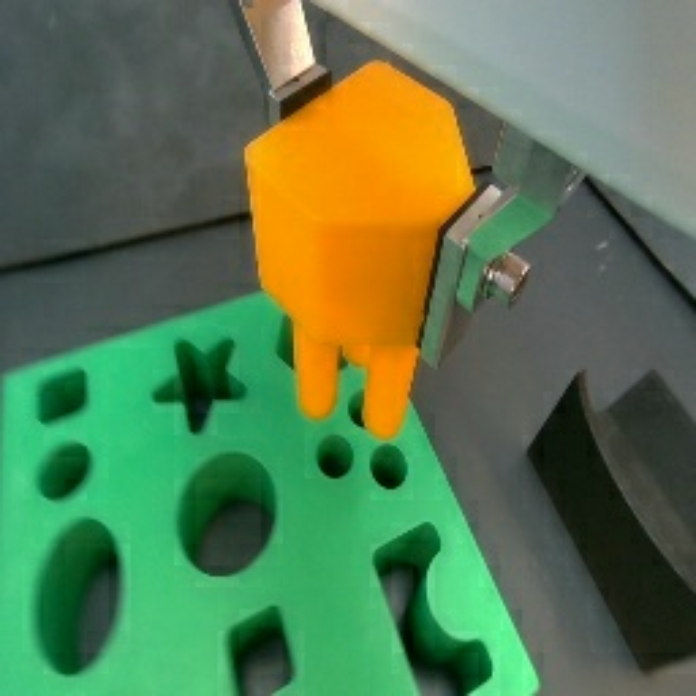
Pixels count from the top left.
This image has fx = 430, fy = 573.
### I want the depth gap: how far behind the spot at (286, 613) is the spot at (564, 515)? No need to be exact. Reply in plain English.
Along the optical axis, the spot at (564, 515) lies beyond the spot at (286, 613) by 85 millimetres.

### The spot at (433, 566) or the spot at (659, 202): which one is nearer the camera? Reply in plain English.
Looking at the spot at (433, 566) and the spot at (659, 202), the camera sits closer to the spot at (659, 202).

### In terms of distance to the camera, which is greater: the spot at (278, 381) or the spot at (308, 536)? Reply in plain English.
In terms of distance to the camera, between the spot at (278, 381) and the spot at (308, 536) the larger belongs to the spot at (278, 381).

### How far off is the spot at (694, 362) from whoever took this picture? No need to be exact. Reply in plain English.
Along the camera's viewing axis, the spot at (694, 362) is 374 millimetres out.

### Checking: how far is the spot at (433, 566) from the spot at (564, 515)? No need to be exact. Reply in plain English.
From the spot at (433, 566) to the spot at (564, 515) it is 126 millimetres.

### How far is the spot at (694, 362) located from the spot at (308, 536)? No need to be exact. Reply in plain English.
The real-world distance between the spot at (694, 362) and the spot at (308, 536) is approximately 369 millimetres.

